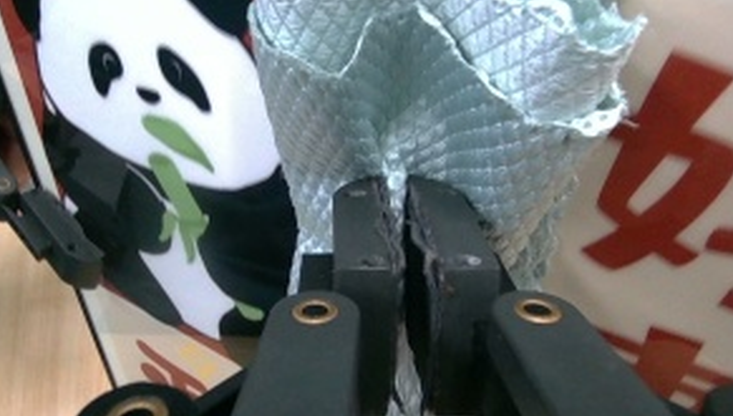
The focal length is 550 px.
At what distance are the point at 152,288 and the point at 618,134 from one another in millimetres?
173

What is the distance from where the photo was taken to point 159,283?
7.67 inches

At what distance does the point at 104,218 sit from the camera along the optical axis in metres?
0.19

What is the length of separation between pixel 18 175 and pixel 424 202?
205 millimetres

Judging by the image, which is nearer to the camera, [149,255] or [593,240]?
[593,240]

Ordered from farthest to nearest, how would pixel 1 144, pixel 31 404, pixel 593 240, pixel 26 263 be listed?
pixel 26 263 → pixel 31 404 → pixel 1 144 → pixel 593 240

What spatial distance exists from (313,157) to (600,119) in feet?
0.15

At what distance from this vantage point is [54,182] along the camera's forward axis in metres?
0.20

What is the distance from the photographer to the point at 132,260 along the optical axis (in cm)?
19.7

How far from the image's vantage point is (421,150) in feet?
0.31

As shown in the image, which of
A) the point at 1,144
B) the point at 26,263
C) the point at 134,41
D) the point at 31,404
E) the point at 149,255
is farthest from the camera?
the point at 26,263

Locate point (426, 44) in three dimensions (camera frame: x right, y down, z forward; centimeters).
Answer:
(0.9, -2.5, 8.2)

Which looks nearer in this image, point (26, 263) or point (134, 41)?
point (134, 41)

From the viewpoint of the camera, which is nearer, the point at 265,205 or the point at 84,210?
the point at 265,205

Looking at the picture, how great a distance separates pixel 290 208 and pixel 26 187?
0.15 meters

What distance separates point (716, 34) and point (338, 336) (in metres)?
0.07

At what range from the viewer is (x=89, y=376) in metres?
0.36

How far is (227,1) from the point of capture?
0.12 meters

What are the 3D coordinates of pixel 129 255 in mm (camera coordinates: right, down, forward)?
(-87, 17, 197)

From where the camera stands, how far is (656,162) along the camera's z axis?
86 mm

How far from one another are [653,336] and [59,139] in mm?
182

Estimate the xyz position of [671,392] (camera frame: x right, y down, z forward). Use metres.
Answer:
(0.057, 0.034, 0.104)

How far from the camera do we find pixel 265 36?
3.36 inches
